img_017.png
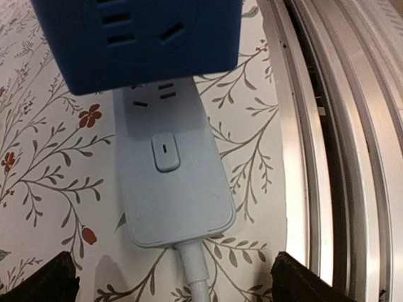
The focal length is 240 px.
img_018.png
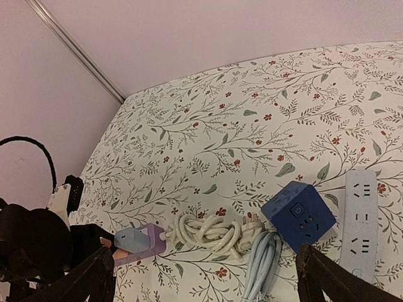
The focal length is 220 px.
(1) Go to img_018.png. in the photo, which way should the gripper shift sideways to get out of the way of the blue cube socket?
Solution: left
